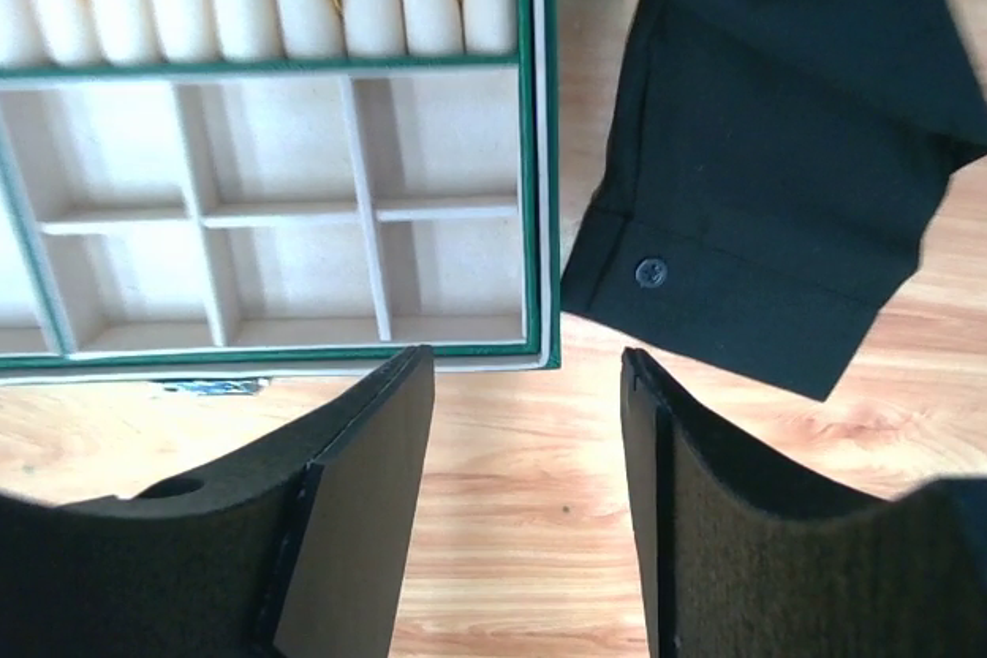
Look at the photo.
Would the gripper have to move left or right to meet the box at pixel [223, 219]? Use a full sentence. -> The box at pixel [223, 219] is positioned to the gripper's left.
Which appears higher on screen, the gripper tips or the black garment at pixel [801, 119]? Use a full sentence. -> The black garment at pixel [801, 119] is higher in the picture.
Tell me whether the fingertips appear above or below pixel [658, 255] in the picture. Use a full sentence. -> In the picture, the fingertips are below pixel [658, 255].
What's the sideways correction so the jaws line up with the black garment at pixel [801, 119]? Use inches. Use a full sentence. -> The horizontal offset in the image from the tool tip to the black garment at pixel [801, 119] is 4 in right.
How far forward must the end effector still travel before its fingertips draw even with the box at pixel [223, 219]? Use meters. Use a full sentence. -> The forward offset of the box at pixel [223, 219] from the gripper's fingertips along the tool axis is 0.06 m.
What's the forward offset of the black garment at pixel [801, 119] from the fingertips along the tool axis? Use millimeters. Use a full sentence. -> In the pointing direction, the distance still to close between the jaws and the black garment at pixel [801, 119] is 117 mm.
